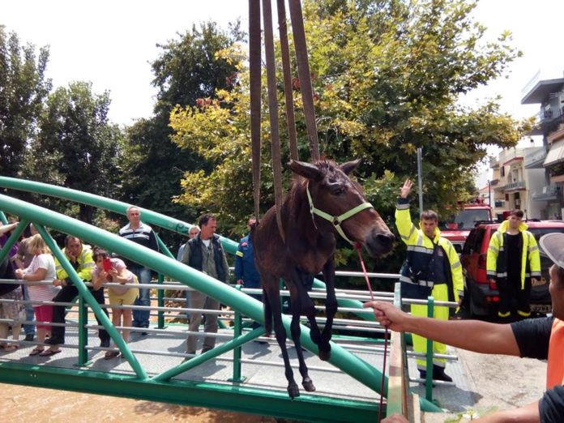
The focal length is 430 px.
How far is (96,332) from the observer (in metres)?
5.95

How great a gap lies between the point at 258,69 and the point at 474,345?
163 cm

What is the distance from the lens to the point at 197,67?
1922 cm

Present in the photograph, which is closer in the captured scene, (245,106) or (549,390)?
(549,390)

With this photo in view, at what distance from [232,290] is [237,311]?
0.54 feet

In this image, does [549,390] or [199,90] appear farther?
[199,90]

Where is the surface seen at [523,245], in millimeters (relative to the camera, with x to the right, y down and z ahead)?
(3232, 462, 5770)

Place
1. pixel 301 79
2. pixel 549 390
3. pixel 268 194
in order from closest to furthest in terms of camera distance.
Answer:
1. pixel 549 390
2. pixel 301 79
3. pixel 268 194

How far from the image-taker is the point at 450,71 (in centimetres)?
807

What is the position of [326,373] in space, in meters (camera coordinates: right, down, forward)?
(0.43, 1.58, 4.19)

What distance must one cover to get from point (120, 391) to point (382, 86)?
6.51 m

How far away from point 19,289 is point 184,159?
1375cm

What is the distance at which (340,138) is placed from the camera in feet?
24.0

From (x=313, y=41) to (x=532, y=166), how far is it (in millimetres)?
37316

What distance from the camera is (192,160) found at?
60.4 ft

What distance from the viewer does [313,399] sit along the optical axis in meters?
3.48

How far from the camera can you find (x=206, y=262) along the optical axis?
5.18m

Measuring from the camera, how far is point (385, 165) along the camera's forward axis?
7609mm

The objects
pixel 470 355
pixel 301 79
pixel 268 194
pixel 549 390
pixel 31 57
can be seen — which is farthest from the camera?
pixel 31 57

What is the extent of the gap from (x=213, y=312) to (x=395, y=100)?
5.65m

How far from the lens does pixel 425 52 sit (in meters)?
8.09

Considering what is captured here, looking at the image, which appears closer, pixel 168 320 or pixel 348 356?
pixel 348 356

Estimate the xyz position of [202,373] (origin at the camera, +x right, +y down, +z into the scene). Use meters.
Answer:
(-0.77, 1.59, 4.22)
